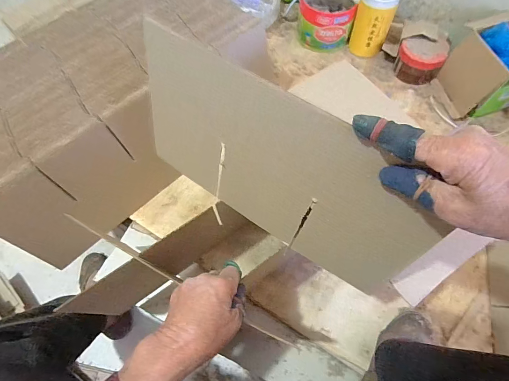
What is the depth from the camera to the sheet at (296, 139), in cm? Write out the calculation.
Edge pixels: (143, 28), (449, 232)
Real span across the view ≈ 37.8 cm
Span in pixels = √((449 − 143)² + (232 − 28)²) = 368 px
Focal length ≈ 300 px
Distance = focal length × real span ÷ span in pixels = 300 × 37.8 ÷ 368 = 30.8 cm
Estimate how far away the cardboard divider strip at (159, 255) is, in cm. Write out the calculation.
Edge pixels: (86, 312), (237, 211)
Real span across the view ≈ 26.7 cm
Span in pixels = √((237 − 86)² + (312 − 211)²) = 182 px
Distance = focal length × real span ÷ span in pixels = 300 × 26.7 ÷ 182 = 44.0 cm
